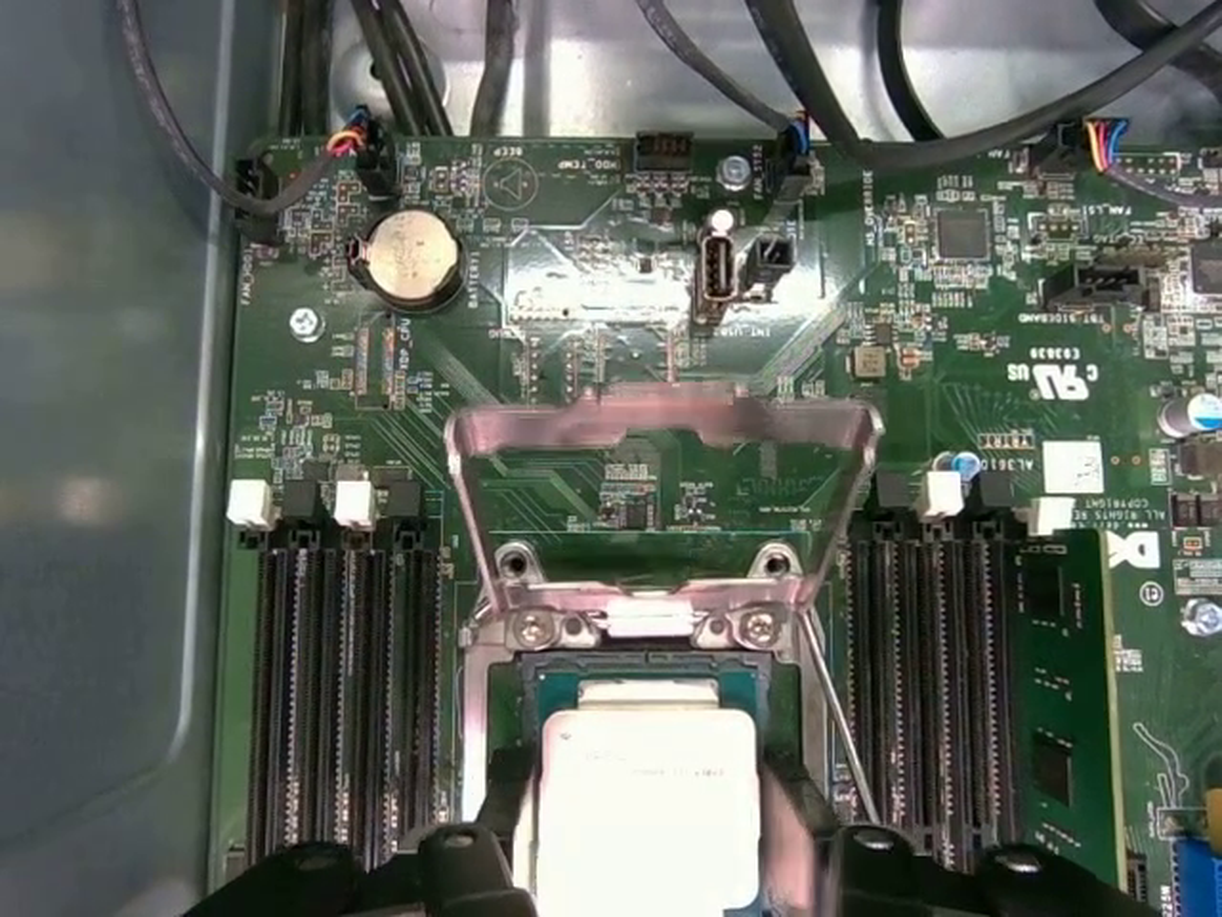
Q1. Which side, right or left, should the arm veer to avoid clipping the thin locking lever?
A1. left

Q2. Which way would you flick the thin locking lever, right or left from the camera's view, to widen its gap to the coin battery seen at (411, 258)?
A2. right

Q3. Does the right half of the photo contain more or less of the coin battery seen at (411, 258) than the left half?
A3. less

